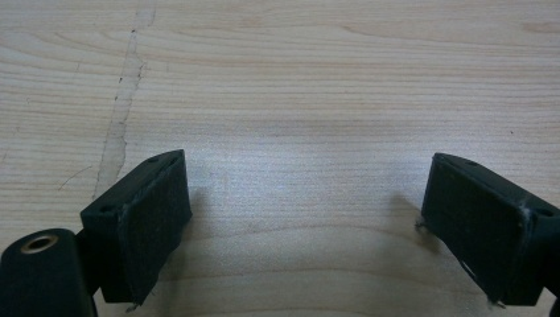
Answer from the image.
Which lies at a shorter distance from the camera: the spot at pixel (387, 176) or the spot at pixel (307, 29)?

the spot at pixel (387, 176)

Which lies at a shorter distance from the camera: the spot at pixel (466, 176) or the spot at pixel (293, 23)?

the spot at pixel (466, 176)

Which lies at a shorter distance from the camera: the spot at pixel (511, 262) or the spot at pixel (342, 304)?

the spot at pixel (511, 262)

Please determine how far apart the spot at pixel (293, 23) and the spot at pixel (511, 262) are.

~138 mm

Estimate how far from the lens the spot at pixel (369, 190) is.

~118 mm

